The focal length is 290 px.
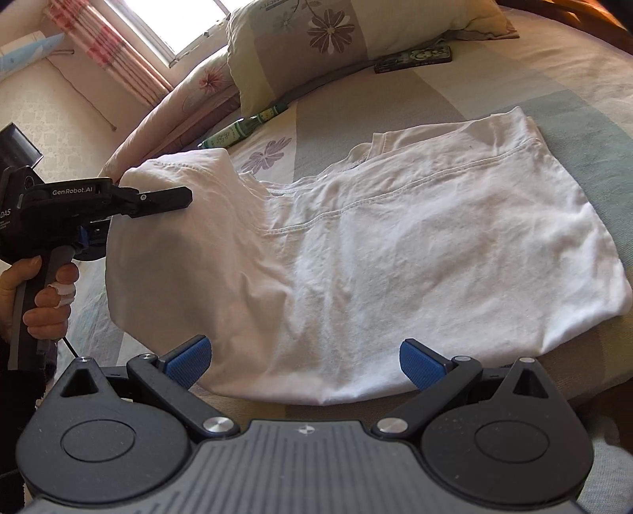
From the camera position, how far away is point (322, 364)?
0.216 m

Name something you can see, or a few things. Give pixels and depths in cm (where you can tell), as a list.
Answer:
- white T-shirt (395,246): 23.1 cm
- striped curtain (106,51)
- flowered bedsheet (573,103)

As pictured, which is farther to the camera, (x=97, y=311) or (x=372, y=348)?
(x=97, y=311)

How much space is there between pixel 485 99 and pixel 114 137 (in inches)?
113.12

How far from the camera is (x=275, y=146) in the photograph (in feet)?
1.661

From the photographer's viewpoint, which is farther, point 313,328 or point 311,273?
point 311,273

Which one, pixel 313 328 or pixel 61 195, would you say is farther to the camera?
pixel 313 328

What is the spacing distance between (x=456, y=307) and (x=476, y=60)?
461 mm

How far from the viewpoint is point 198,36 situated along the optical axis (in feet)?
6.013

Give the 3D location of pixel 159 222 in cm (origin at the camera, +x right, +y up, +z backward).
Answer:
(-11.6, 3.9, -21.0)

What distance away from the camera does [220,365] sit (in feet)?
0.732

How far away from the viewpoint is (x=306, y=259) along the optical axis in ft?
0.916

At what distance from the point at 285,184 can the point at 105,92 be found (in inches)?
110.96

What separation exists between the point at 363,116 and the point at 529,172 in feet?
0.912

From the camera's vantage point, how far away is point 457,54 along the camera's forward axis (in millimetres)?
382

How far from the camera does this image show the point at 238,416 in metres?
0.229

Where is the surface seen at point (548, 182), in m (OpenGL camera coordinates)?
(0.204, 0.076, -0.176)

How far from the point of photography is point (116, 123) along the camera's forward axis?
2070 mm
